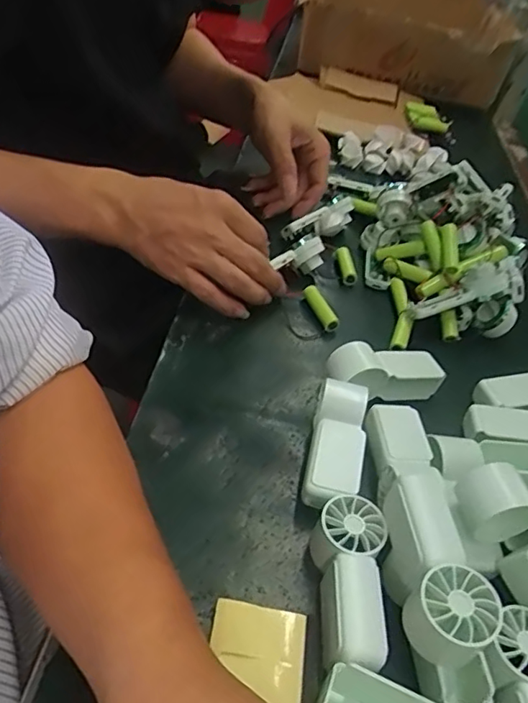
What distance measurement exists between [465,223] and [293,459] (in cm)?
32.7

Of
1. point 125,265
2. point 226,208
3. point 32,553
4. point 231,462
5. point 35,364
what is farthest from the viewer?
point 125,265

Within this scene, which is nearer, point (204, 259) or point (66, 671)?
point (66, 671)

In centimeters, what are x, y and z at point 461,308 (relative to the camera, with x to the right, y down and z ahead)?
(18.4, -4.1, 51.7)

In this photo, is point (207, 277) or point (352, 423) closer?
point (352, 423)

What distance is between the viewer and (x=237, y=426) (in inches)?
15.66

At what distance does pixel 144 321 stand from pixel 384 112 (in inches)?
26.64

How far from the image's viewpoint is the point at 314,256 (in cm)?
53.2

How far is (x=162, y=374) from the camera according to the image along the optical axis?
16.68 inches

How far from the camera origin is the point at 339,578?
0.30 metres

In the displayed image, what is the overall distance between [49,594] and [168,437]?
0.15 m

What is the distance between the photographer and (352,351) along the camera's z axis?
16.70 inches

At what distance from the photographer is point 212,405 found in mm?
408

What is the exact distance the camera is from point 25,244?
30.3 centimetres

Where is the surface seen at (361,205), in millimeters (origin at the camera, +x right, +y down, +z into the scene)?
(114, -171, 648)

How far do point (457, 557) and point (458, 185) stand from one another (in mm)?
385

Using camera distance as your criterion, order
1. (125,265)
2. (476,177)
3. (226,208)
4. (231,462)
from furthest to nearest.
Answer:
(476,177)
(125,265)
(226,208)
(231,462)

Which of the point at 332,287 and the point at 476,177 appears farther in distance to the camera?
the point at 476,177

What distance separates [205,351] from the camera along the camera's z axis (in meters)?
0.44

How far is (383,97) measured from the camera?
97.8cm

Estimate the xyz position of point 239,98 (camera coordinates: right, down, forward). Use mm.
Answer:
(-27, -288, 632)

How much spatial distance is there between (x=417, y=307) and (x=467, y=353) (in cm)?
6.0

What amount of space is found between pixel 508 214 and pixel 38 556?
21.05 inches
